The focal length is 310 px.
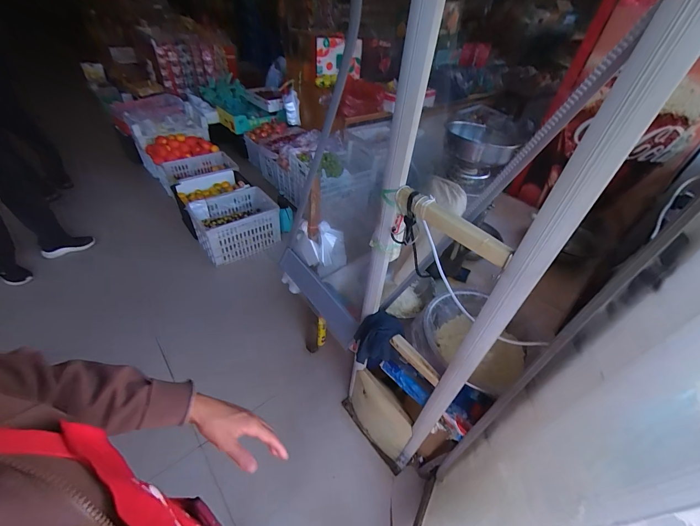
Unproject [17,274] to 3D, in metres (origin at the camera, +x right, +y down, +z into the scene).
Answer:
(-2.044, 0.070, 1.900)

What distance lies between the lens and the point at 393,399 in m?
1.151

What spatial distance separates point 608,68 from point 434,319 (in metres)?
0.870

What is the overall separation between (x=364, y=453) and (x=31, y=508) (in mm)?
1362

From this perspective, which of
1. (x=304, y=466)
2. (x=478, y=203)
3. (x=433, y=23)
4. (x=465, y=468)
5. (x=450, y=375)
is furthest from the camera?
(x=304, y=466)

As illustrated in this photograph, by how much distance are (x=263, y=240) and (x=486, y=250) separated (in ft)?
6.019

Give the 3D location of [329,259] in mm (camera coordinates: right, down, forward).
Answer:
(-78, -11, 1160)

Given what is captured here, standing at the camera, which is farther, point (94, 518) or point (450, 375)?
point (450, 375)

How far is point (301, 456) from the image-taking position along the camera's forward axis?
1383mm

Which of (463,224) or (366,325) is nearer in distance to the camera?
(463,224)

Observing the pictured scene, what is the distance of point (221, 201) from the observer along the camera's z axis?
2.181m

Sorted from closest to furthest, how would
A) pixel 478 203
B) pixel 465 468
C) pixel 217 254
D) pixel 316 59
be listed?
pixel 478 203 → pixel 465 468 → pixel 217 254 → pixel 316 59

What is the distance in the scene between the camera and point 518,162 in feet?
1.743

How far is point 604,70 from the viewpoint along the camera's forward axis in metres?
0.399

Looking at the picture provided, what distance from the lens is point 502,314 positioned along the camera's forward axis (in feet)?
1.934

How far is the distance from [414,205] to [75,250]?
2.467 meters

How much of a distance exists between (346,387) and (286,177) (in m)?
1.758

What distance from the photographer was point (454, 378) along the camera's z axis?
75.8cm

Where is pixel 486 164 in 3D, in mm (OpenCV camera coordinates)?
(461, -331, 1041)

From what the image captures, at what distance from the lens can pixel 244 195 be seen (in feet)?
7.241

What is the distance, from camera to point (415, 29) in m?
0.508

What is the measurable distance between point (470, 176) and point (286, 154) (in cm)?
178.0

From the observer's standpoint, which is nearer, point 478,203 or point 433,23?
point 433,23
